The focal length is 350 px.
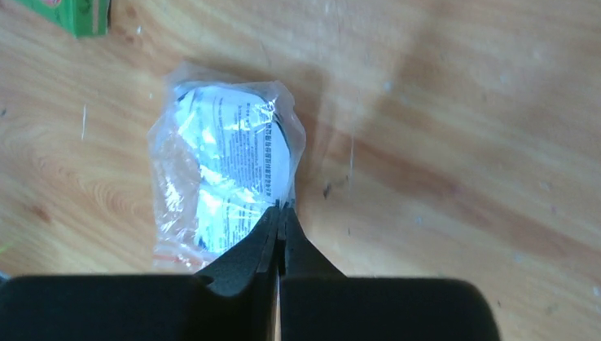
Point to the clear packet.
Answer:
(225, 168)

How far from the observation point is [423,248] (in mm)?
148

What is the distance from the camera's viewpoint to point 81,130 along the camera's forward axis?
186mm

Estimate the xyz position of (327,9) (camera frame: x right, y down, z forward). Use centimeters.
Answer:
(0.9, -5.4, 11.7)

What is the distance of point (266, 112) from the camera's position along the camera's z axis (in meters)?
0.125

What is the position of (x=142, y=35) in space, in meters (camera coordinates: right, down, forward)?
(-0.067, -0.057, 0.146)

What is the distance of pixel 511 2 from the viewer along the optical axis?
10.0 cm

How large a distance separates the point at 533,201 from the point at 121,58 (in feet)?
0.580

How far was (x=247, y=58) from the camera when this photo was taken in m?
0.135

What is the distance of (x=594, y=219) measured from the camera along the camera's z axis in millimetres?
120

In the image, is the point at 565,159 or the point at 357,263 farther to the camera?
the point at 357,263

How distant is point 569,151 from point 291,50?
0.099 m

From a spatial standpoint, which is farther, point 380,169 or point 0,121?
point 0,121

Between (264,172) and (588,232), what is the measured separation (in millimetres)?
118

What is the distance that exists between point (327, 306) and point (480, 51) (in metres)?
0.105

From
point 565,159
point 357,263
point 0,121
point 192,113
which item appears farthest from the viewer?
point 0,121

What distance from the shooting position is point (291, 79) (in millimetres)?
133

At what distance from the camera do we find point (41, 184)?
0.223 meters
